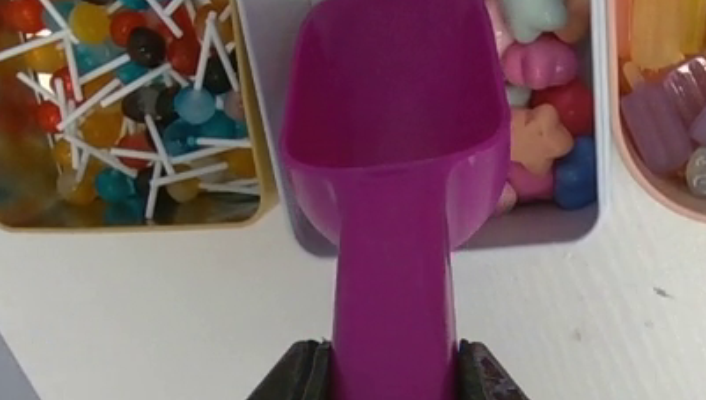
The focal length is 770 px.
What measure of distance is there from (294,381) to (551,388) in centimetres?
20.7

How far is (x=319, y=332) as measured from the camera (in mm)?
323

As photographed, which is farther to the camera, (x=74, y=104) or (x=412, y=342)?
(x=74, y=104)

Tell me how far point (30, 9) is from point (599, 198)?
22.0cm

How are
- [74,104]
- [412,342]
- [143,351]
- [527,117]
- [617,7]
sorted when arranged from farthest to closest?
[143,351] > [74,104] > [527,117] > [617,7] > [412,342]

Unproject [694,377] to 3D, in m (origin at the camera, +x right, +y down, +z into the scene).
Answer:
(0.130, 0.067, 0.277)

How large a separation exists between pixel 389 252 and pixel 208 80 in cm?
16.4

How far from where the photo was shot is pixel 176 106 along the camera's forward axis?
0.941 feet

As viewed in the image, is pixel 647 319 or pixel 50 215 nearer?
pixel 647 319

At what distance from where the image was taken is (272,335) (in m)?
0.33

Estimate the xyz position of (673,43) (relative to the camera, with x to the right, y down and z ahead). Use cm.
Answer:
(9.8, -4.8, 23.2)

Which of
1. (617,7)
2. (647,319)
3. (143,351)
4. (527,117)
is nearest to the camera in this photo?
(617,7)

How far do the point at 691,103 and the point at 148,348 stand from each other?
0.825 feet

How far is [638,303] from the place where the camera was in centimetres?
27.7

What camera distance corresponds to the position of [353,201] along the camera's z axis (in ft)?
0.49

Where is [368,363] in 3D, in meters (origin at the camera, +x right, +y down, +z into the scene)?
(0.003, 0.028, 0.128)

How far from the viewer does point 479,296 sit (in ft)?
0.97

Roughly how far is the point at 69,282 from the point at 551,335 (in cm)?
21.7

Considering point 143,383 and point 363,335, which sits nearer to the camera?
point 363,335

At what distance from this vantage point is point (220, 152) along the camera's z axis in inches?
11.54

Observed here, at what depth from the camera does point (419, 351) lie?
0.416ft

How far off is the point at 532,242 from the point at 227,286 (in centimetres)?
15.1

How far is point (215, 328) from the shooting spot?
338mm
